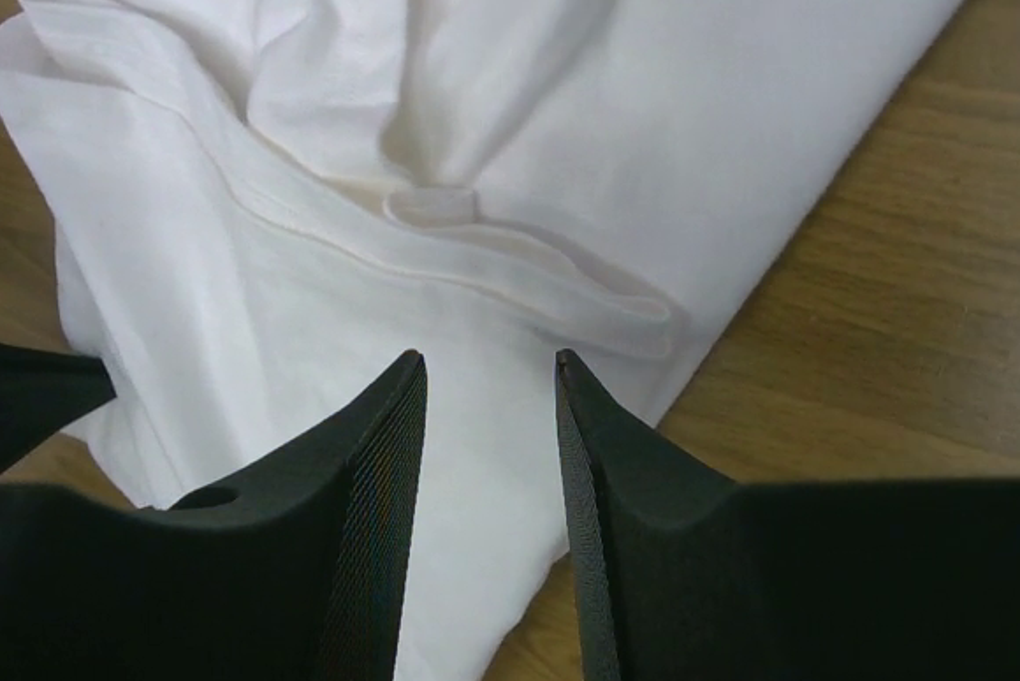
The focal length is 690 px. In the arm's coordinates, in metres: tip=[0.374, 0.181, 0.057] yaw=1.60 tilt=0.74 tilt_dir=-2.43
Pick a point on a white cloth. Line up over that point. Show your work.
White cloth: at (493, 108)
Where the gripper would land: (552, 318)
Gap right in the image ≈ -0.020 m
Gap up in the image ≈ 0.051 m
Image right, in the arm's axes = (cos(yaw), sin(yaw)) = (cos(1.60), sin(1.60)) = (-0.029, 1.000)
Image up, in the arm's axes = (-sin(yaw), cos(yaw)) = (-1.000, -0.029)
Move = gap right * image right + gap up * image up = -0.020 * (-0.029, 1.000) + 0.051 * (-1.000, -0.029) = (-0.050, -0.021) m
Goal = tip + move = (0.374, 0.181) + (-0.050, -0.021) = (0.324, 0.160) m
Distance to move = sqrt((-0.050)^2 + (-0.021)^2) = 0.054 m
Lined up before moving (within 0.02 m)? 0.054 >= 0.02, so no
